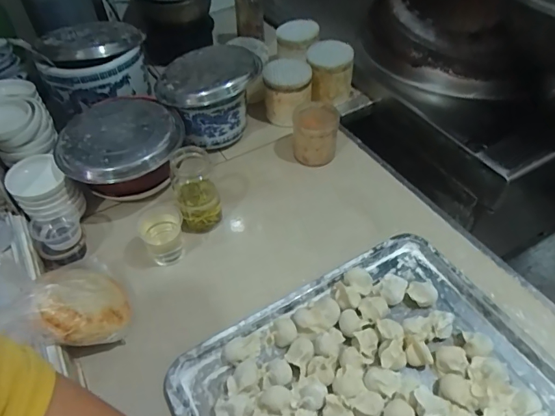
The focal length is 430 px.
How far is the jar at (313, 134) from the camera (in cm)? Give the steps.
Opposite edges: (316, 101), (316, 166)
Real size ≈ 12.5 cm
Size in pixels = 166 - 101 = 65 px
Distance from the camera = focal length × real size / size in pixels = 430 × 12.5 / 65 = 82.7 cm
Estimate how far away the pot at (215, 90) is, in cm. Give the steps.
Opposite edges: (160, 75), (260, 75)
Real size ≈ 19.3 cm
Size in pixels = 260 - 160 = 100 px
Distance from the camera = focal length × real size / size in pixels = 430 × 19.3 / 100 = 83.0 cm
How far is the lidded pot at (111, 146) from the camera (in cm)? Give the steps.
Opposite edges: (55, 146), (181, 146)
Real size ≈ 21.6 cm
Size in pixels = 181 - 55 = 126 px
Distance from the camera = focal length × real size / size in pixels = 430 × 21.6 / 126 = 73.7 cm
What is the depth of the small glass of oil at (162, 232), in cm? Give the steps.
Opposite edges: (162, 205), (162, 265)
Real size ≈ 9.5 cm
Size in pixels = 265 - 205 = 60 px
Distance from the camera = focal length × real size / size in pixels = 430 × 9.5 / 60 = 68.1 cm
